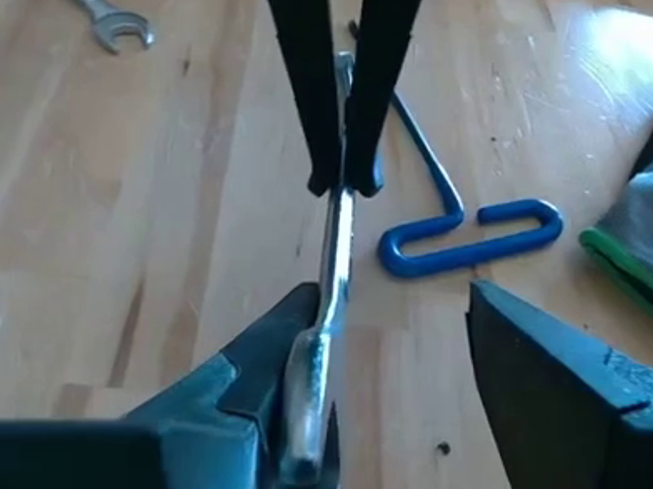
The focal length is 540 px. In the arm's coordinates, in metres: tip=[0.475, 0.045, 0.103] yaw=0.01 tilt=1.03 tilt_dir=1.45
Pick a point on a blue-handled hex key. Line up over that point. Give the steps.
Blue-handled hex key: pixel (475, 237)
Spot straight below the gripper: (311, 449)
Offset right in the image ≈ 0.076 m
Offset up in the image ≈ 0.104 m
Image right, in the arm's axes = (cos(yaw), sin(yaw)) = (cos(0.01), sin(0.01)) = (1.000, 0.010)
Image up, in the arm's axes = (-sin(yaw), cos(yaw)) = (-0.010, 1.000)
Move = offset right · image right + offset up · image up = 0.076 · (1.000, 0.010) + 0.104 · (-0.010, 1.000) = (0.075, 0.105) m
Goal = tip + move = (0.475, 0.045) + (0.075, 0.105) = (0.550, 0.150) m
Length of the move = √(0.075² + 0.105²) = 0.129 m
Lined up before the move (within 0.02 m)? 0.129 ≥ 0.02, so no
